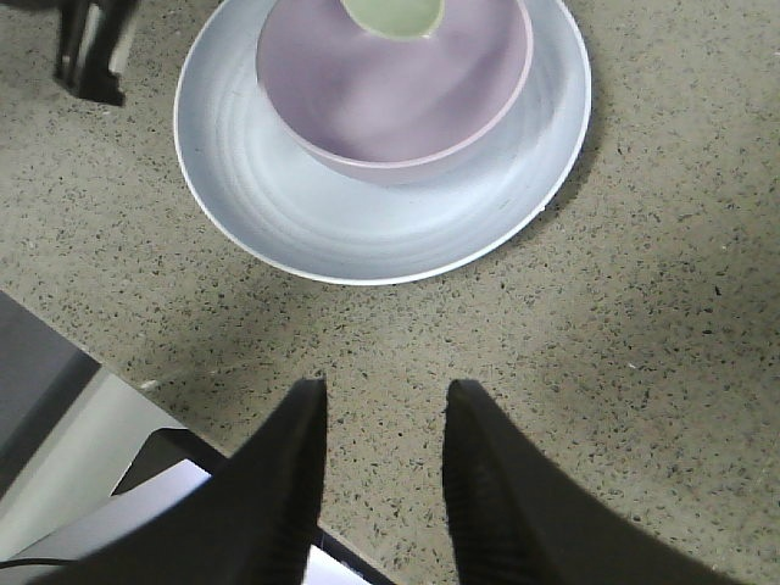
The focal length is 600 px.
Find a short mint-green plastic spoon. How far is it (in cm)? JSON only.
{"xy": [394, 18], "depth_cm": 34.4}
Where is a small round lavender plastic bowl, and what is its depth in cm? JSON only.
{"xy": [391, 112], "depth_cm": 33.3}
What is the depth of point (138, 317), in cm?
31.4
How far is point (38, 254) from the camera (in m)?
0.336
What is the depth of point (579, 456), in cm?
26.1
